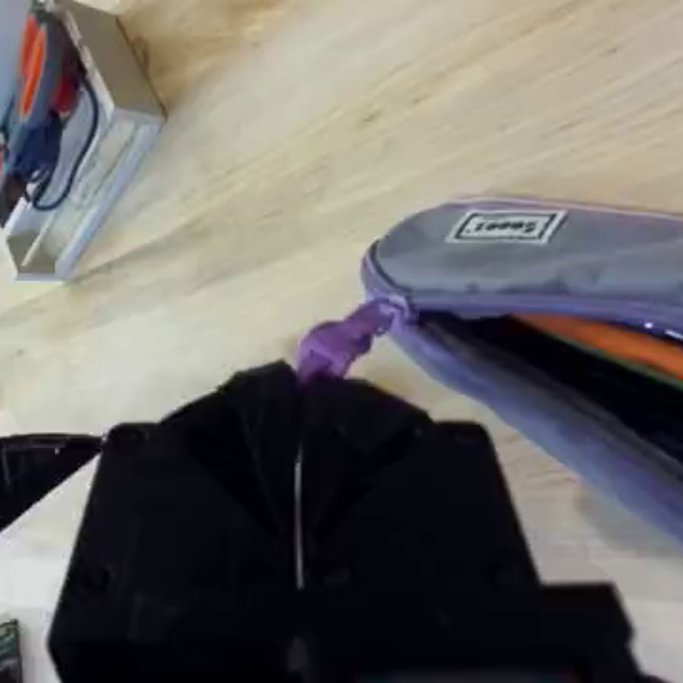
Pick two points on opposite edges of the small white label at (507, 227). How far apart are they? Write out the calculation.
Real size ≈ 3.6 cm
Opposite edges: (454, 227), (556, 227)
Size in the image = 556 − 454 = 102 px
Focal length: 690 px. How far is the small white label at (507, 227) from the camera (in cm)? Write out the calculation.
Distance = focal length × real size ÷ size in the image = 690 × 3.6 ÷ 102 = 24.4 cm
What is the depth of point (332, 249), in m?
0.379
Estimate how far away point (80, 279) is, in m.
0.560
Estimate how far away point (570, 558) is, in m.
0.293
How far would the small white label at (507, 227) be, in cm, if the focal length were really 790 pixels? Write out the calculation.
Distance = focal length × real size ÷ size in the image = 790 × 3.6 ÷ 102 = 27.9 cm
